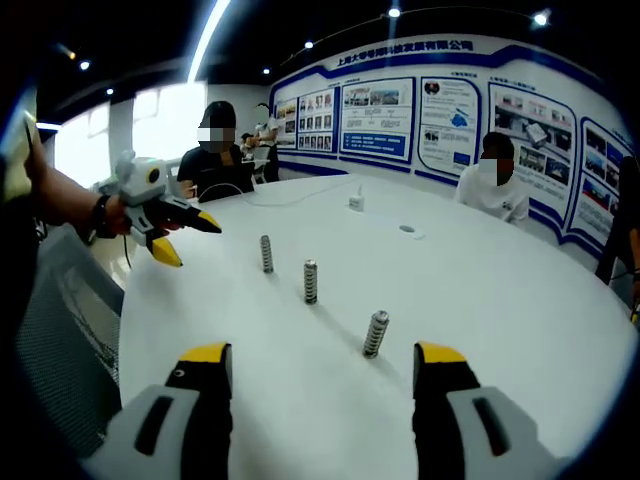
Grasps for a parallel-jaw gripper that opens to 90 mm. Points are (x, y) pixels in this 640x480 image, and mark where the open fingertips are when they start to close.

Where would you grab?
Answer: [[255, 264], [276, 247]]

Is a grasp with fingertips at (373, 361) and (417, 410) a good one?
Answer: No

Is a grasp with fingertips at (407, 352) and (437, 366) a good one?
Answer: No

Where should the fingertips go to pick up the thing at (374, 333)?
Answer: [[357, 317], [394, 358]]

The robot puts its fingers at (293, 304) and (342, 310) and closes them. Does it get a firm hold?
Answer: No

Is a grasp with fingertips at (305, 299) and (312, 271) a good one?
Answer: Yes

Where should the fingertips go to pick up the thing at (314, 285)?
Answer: [[285, 286], [334, 281]]

